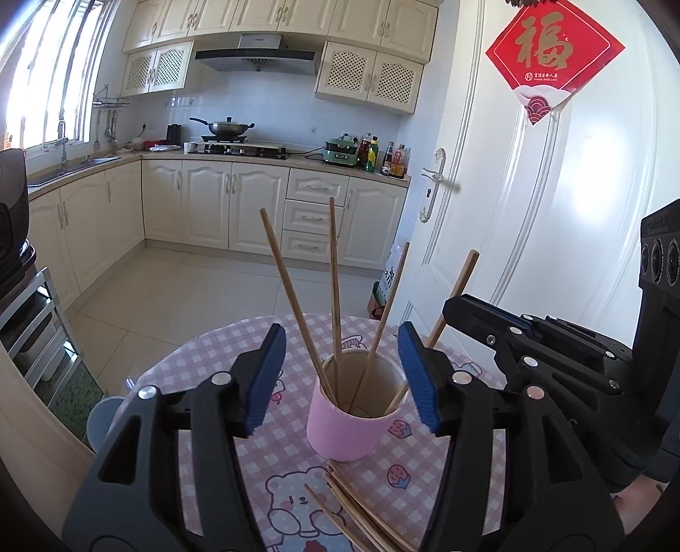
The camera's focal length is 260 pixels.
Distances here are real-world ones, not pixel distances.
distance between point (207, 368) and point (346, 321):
24 cm.
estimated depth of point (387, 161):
180 cm.
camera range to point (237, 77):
170 cm.
